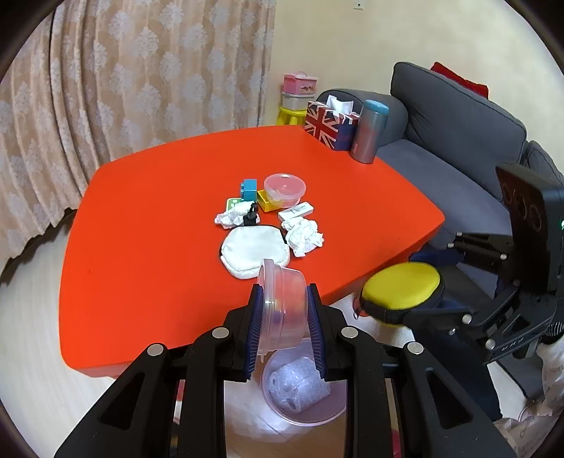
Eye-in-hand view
The camera sees point (132, 272) at a depth of 9.0 inches.
Of point (321, 397) and point (411, 238), the one in front from the camera's view is point (411, 238).
Between point (132, 272) and point (250, 142), the distance is 16.5 inches.
Along the camera's viewing axis, point (425, 303) is 4.9 inches out.
